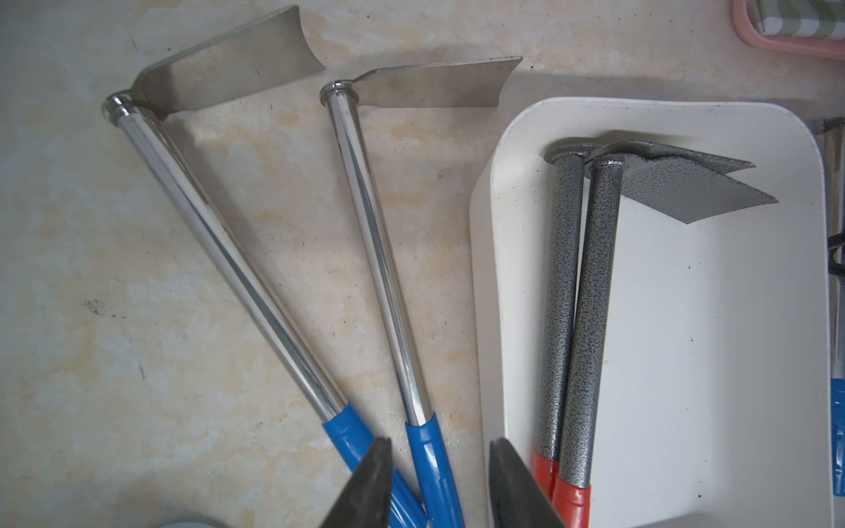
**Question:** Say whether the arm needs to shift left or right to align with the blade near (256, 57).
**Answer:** Left.

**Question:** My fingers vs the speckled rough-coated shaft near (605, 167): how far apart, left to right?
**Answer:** 13.5 cm to the right.

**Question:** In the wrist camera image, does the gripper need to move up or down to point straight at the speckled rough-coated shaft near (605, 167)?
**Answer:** Up.

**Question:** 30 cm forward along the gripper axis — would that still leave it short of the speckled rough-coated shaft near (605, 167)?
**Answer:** No.

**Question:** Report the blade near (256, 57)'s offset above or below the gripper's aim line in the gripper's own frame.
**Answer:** 11.9 cm up.

